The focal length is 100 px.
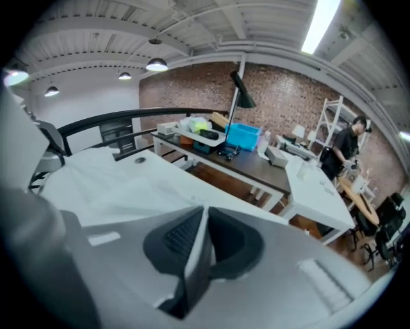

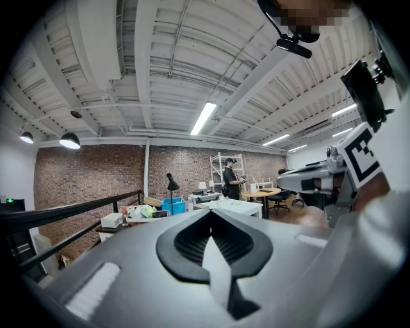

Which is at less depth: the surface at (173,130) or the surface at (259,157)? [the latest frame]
surface at (173,130)
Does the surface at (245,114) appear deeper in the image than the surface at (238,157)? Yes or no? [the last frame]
no
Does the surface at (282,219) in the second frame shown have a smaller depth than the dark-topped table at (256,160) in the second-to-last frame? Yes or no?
no
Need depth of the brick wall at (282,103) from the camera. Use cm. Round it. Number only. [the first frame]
169
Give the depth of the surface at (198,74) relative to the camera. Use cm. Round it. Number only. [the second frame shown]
141
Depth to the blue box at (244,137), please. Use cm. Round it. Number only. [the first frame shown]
76
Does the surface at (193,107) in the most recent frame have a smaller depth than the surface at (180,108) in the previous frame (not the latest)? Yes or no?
no
